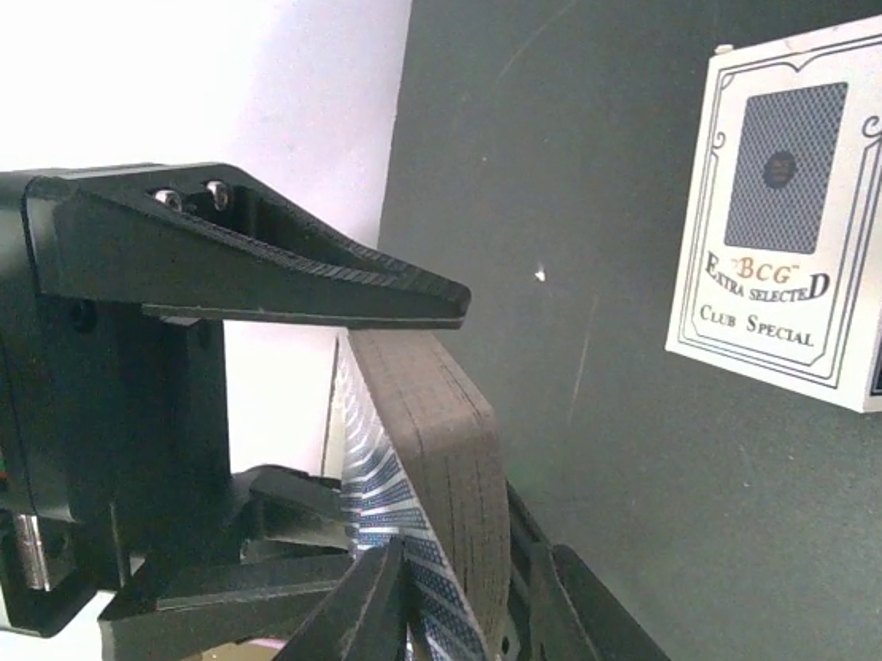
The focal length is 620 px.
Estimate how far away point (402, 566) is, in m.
0.09
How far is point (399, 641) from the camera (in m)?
0.09
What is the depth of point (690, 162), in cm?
21.3
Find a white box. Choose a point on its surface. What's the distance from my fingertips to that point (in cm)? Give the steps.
Where the fingertips would meet: pixel (469, 576), depth ≈ 9.6 cm
White box: pixel (827, 178), depth ≈ 14.9 cm
Forward = object depth - fingertip depth = 14.9 - 9.6 = 5.3 cm
Right of the fingertips ≈ 8.8 cm
Down from the fingertips ≈ -7.7 cm
Distance = √(forward² + right² + down²) = √(5.3² + 8.8² + (-7.7)²) = 12.8 cm
